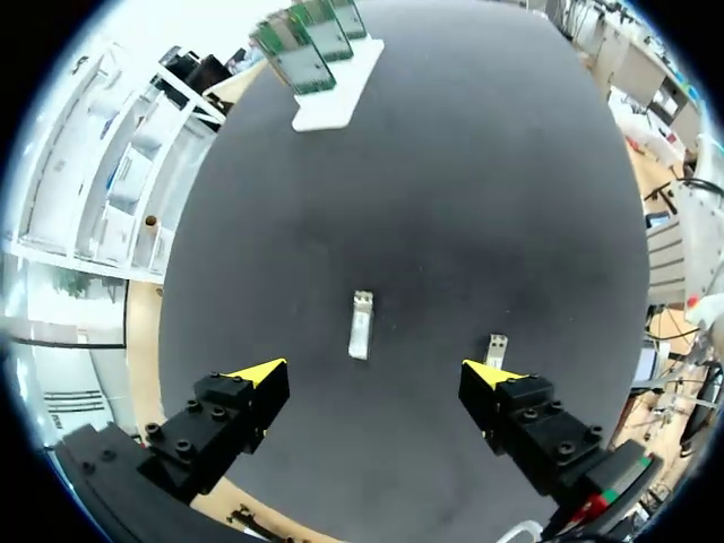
**Question:** For this photo, is the optical module located at <361, 326> or the spot at pixel <265, 112> closer to the camera?
**Answer:** the optical module located at <361, 326>

**Question:** The spot at pixel <274, 239> and the spot at pixel <174, 252>: which of them is farther from the lens?
**Answer:** the spot at pixel <174, 252>

**Question:** which is deeper the spot at pixel <463, 463> or the spot at pixel <258, 220>
**Answer:** the spot at pixel <258, 220>

**Question:** Would you say the spot at pixel <299, 414> or the spot at pixel <174, 341> is farther from the camera?
**Answer:** the spot at pixel <174, 341>

**Question:** What's the 3D distance the optical module located at <361, 326> to the spot at pixel <265, 112>?
**Answer:** 36.5 cm

